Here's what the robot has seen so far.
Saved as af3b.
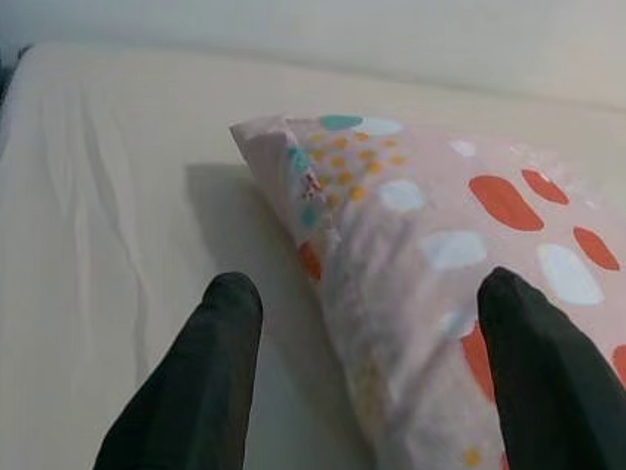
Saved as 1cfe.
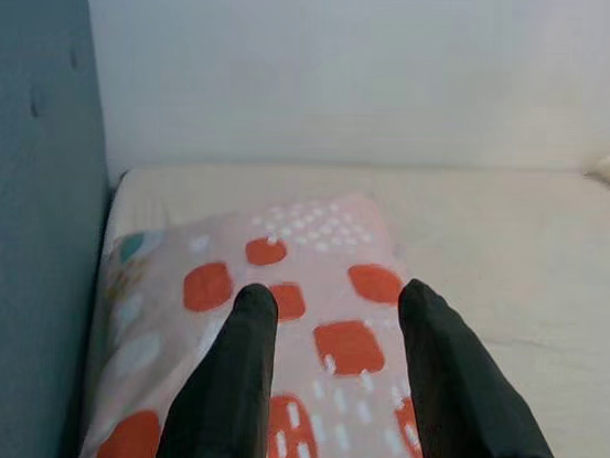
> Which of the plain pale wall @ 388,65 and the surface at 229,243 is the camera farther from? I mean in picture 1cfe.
The plain pale wall @ 388,65
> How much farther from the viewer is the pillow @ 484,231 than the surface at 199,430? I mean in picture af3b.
About 0.352 m
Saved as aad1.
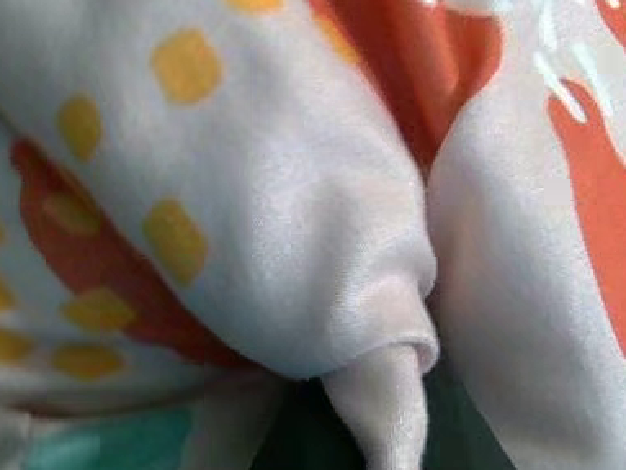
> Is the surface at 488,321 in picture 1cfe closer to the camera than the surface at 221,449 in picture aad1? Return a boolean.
False
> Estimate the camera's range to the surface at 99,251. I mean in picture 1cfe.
About 0.646 m
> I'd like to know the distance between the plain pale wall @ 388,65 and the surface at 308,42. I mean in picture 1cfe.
About 0.168 m
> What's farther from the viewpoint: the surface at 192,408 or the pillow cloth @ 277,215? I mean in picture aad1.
The surface at 192,408
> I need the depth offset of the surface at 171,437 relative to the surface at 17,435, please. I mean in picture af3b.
About -0.326 m
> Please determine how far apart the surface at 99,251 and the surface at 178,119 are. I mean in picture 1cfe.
About 0.290 m
